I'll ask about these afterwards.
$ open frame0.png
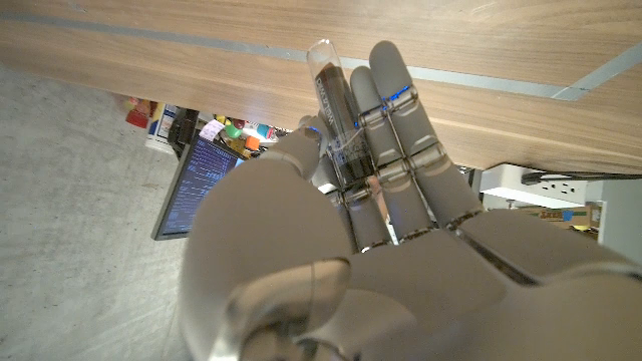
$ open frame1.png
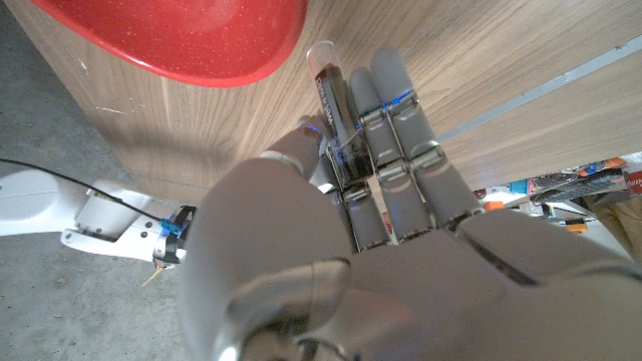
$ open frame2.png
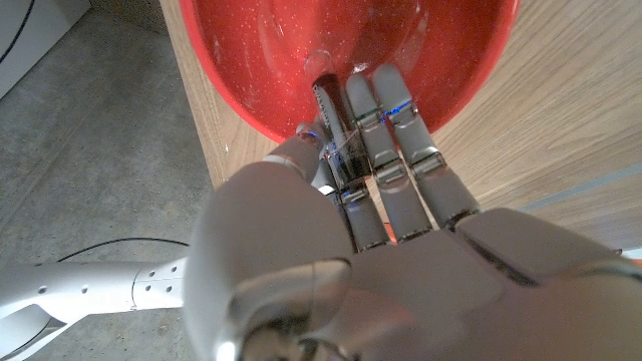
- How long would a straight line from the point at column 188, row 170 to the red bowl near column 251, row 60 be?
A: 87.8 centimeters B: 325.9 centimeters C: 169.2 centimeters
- A
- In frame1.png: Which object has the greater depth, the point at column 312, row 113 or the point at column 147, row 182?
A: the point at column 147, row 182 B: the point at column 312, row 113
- A
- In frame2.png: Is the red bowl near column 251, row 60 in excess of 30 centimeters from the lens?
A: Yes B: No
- B
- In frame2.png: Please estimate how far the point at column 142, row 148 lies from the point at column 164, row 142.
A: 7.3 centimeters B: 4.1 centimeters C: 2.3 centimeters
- A
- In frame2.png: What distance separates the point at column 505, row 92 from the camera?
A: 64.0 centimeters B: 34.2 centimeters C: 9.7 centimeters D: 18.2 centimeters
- D
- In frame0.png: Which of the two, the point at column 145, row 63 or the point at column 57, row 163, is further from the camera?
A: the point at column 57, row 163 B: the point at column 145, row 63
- A
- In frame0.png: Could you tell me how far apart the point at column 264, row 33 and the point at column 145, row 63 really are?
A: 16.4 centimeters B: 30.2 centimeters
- B
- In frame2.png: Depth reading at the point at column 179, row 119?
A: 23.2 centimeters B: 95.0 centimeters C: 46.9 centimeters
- B
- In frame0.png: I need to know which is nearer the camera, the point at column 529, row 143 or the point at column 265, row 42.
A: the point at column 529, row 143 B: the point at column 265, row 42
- B
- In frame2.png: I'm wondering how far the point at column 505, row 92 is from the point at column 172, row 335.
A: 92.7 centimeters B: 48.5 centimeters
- A
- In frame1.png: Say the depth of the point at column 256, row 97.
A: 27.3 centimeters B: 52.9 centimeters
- A
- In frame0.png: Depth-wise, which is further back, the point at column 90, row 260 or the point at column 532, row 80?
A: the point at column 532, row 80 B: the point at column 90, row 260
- B
